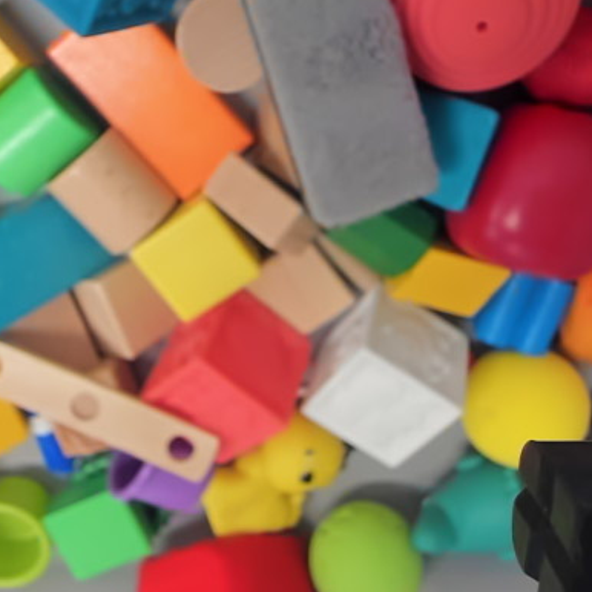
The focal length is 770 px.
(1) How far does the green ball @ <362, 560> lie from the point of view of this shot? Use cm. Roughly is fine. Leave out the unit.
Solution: 41
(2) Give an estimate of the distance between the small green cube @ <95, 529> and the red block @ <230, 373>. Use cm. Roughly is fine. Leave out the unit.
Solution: 14
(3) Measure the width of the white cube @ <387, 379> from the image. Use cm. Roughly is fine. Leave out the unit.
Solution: 8
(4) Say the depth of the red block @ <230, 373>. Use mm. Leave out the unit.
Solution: 350
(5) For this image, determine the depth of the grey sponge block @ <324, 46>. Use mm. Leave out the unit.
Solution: 292
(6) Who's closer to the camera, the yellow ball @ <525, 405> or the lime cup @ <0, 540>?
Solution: yellow ball
